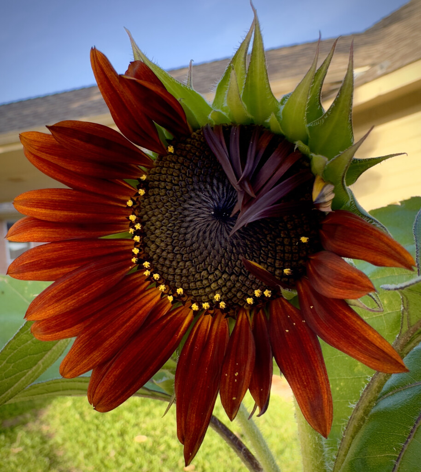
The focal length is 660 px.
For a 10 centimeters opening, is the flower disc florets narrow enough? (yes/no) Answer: Yes.
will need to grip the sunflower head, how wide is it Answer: Around 14.8 centimeters.
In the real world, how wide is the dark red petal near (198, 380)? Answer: Around 1.4 centimeters.
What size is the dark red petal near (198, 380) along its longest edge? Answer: Around 5.2 centimeters.
